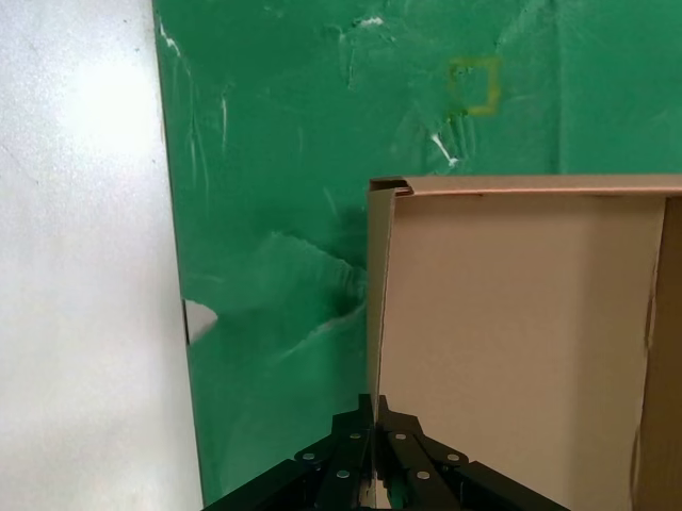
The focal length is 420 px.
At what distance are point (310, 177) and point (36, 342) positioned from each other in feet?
0.542

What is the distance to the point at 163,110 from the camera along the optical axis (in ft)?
0.701

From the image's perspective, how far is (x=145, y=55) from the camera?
0.208 meters

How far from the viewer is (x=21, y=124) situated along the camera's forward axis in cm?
19.4

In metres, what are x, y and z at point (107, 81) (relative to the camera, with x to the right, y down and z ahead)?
(-0.117, -0.087, 0.204)

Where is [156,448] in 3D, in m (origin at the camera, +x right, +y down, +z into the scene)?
(-0.105, 0.107, 0.232)

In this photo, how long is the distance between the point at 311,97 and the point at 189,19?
7.3 cm

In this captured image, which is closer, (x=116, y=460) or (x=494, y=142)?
(x=116, y=460)

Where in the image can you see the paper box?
(512, 331)

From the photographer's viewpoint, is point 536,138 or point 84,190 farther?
point 536,138

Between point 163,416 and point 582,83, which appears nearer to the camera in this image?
point 163,416

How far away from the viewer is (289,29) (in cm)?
23.0

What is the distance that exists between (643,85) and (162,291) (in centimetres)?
38.2

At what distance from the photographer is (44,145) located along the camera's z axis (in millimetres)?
198

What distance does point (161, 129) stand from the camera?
0.215m

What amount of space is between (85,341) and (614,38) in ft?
1.339

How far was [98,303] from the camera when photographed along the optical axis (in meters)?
0.213

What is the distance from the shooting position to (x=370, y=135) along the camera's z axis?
25.3cm
